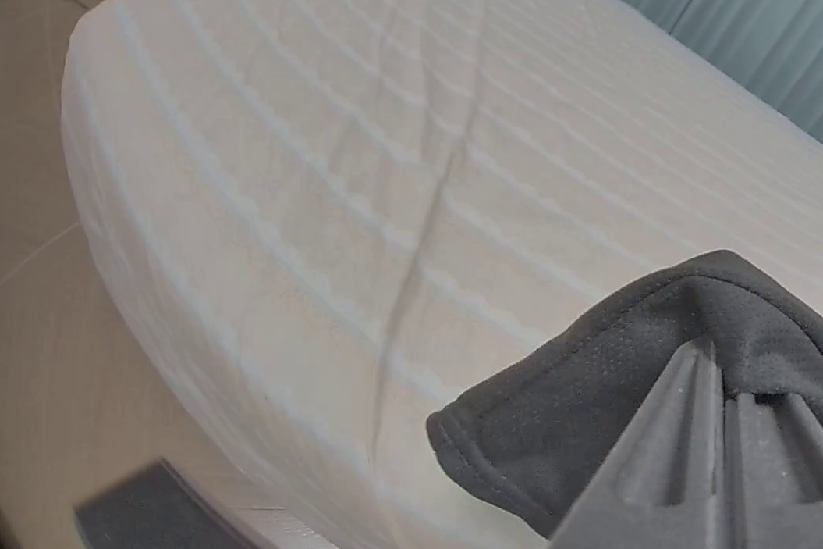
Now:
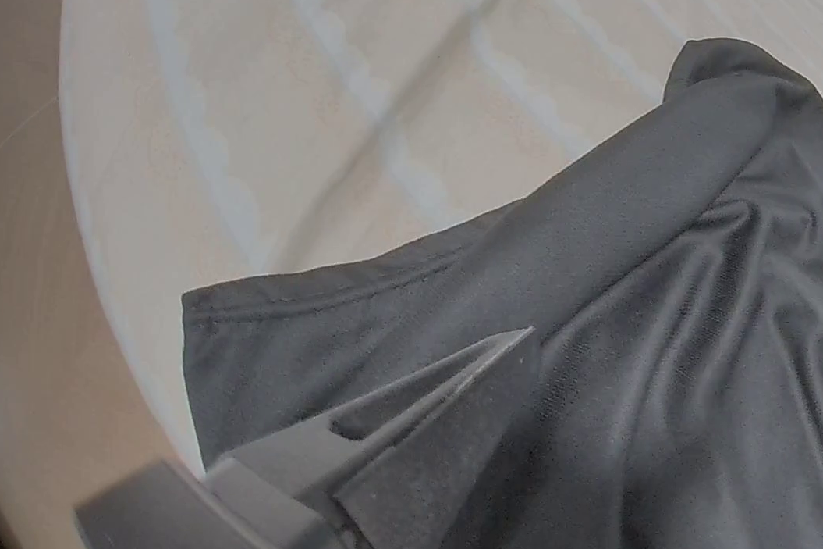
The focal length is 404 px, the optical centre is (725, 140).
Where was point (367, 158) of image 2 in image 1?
[412, 272]
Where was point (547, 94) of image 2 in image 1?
[493, 221]
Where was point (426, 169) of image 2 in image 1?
[444, 273]
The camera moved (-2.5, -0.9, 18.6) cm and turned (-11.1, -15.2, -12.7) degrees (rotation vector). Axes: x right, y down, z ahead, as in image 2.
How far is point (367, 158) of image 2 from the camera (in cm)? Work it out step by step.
Match in image 1: (412, 272)
Lens distortion: too large to triangulate
Estimated depth: about 13.5 cm
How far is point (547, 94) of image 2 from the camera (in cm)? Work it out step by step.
Match in image 1: (493, 221)
Lens distortion: too large to triangulate
Estimated depth: about 21.3 cm
